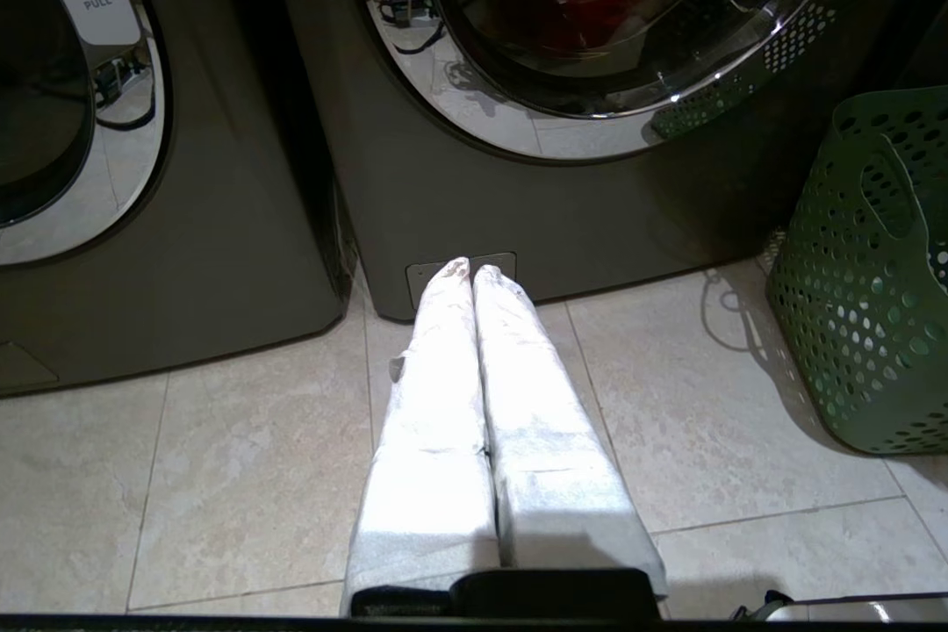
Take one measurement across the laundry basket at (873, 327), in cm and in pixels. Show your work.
Actual size ≈ 44.4 cm
Edge pixels: (873, 92), (873, 455)
Size in pixels = 455 - 92 = 363 px
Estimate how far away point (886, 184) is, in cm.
58.1
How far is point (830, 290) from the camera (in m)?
0.701
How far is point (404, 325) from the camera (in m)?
0.953
